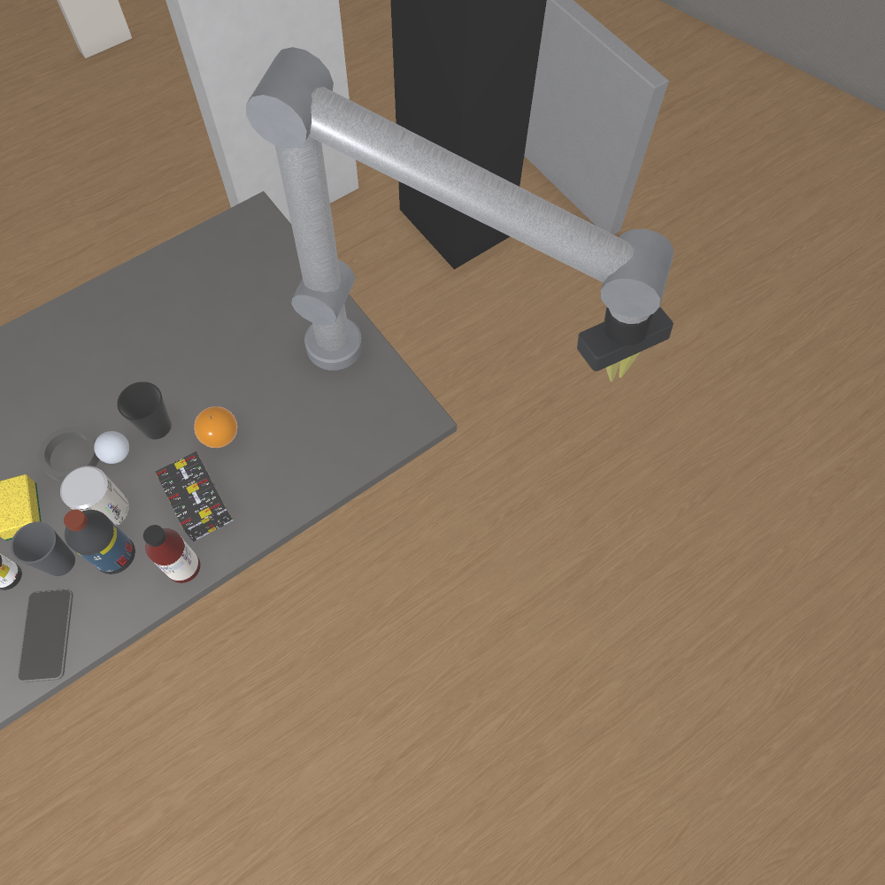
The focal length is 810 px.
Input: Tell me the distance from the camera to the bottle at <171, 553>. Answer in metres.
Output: Approximately 1.22 m.
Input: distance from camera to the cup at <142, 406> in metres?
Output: Somewhere near 1.43 m.
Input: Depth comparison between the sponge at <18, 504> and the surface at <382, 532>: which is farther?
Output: Probably the surface at <382, 532>.
